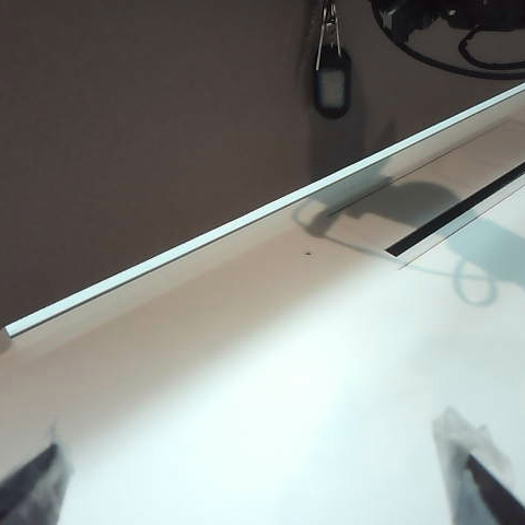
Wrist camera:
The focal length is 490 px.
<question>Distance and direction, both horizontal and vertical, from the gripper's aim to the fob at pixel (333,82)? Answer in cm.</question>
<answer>3.5 cm to the right, 0.0 cm up</answer>
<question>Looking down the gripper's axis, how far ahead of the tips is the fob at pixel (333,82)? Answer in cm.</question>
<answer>43.8 cm</answer>
